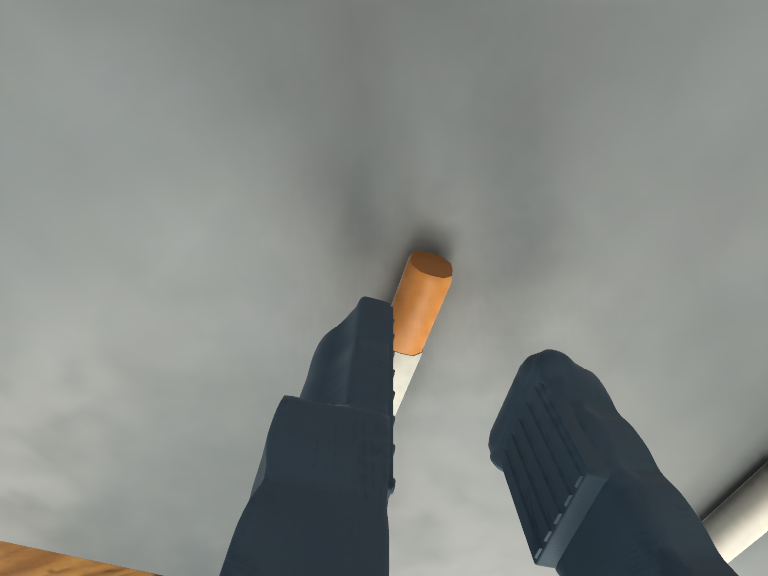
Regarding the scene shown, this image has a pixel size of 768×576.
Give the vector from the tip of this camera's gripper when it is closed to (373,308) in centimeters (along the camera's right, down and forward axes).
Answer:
(-0.2, -1.3, -1.4)

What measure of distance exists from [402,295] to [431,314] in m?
0.01

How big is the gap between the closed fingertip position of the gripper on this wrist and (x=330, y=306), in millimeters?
33

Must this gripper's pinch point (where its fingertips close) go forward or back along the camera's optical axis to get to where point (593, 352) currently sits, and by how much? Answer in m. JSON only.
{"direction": "forward", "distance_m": 0.029}

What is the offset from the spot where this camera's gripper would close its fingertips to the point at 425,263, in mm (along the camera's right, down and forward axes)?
(13, -26, 5)

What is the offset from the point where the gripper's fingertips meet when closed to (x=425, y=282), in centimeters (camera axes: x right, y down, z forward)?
(1.3, -2.0, 0.1)

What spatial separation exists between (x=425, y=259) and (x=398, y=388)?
0.05m

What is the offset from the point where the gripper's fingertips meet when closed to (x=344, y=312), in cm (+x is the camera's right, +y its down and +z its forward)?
(-1.2, -1.0, 2.7)

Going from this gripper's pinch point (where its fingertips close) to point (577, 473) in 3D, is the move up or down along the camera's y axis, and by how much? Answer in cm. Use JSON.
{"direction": "down", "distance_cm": 1.9}

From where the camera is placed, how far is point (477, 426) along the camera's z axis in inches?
7.94

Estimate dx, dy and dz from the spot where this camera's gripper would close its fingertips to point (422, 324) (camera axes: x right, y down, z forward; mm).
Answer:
(13, -7, 10)

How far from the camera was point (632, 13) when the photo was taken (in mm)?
123

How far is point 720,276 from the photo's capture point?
6.26 inches

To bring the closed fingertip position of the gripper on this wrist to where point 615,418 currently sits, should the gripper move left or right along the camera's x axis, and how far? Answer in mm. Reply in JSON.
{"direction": "right", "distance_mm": 55}

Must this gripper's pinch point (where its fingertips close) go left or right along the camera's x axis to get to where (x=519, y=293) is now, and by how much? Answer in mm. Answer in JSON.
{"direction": "right", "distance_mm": 44}

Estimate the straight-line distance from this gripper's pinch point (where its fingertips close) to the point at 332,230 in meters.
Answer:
0.04

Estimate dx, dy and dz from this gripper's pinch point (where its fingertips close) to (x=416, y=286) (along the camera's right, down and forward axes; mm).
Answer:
(10, -19, 2)

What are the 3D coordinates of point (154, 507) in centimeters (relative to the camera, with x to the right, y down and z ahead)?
(-10.8, 10.3, 24.6)

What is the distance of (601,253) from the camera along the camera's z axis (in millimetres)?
157
